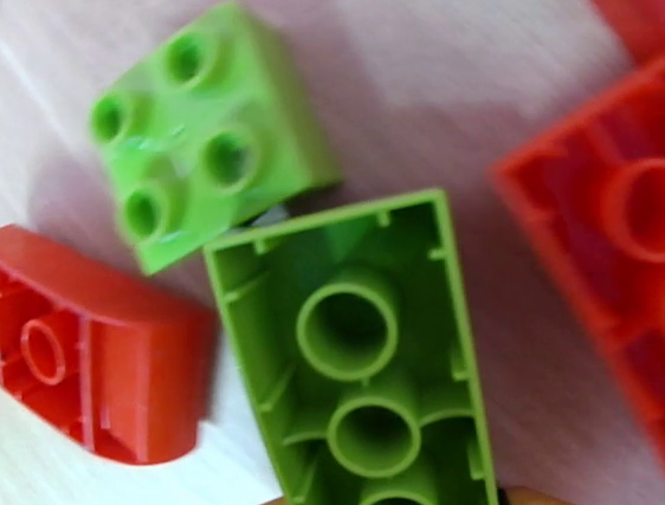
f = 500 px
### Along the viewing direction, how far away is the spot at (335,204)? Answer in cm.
8.5 centimetres.

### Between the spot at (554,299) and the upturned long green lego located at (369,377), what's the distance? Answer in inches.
1.3 inches.

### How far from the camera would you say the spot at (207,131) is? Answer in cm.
6.7 centimetres.

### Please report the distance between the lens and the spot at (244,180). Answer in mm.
63 millimetres.

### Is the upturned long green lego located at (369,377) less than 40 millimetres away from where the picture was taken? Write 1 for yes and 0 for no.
0

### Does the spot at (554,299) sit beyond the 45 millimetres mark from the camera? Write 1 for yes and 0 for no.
1

